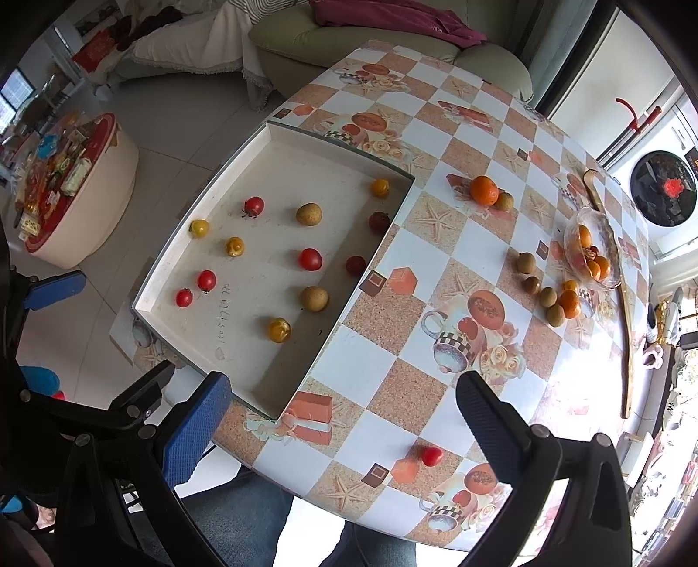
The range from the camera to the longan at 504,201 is 28.1 centimetres.
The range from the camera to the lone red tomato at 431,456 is 22.8 centimetres.
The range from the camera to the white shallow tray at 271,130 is 30.0 centimetres.
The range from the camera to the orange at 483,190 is 27.6 centimetres.
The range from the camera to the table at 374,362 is 26.4 centimetres.
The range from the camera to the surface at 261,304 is 27.0 centimetres.
